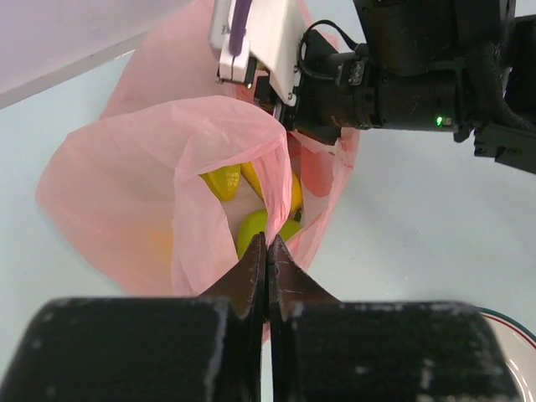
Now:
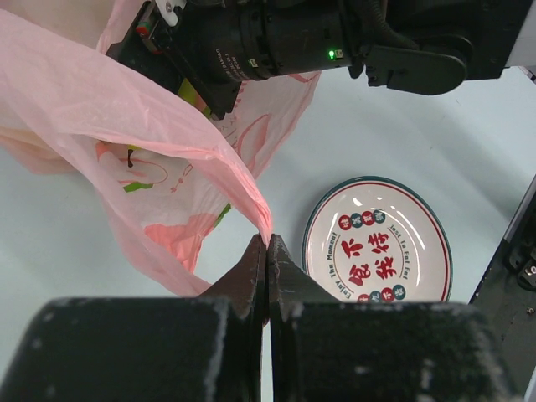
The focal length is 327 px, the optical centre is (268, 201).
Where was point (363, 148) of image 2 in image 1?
[507, 213]
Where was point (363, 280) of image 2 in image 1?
hidden
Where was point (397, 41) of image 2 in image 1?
moved
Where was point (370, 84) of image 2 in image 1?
moved
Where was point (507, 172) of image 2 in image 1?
out of view
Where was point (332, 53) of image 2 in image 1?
moved
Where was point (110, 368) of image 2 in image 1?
on the gripper
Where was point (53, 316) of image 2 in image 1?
on the gripper
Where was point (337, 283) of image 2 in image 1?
hidden
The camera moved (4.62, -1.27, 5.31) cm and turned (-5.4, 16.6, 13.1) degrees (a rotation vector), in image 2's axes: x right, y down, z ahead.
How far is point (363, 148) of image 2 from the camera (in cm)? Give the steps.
Match in image 1: (507, 213)
Lens distortion: too large to triangulate
Depth: about 42.5 cm
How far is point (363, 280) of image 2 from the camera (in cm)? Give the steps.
Match in image 1: hidden, so can't triangulate
Depth: about 37.6 cm
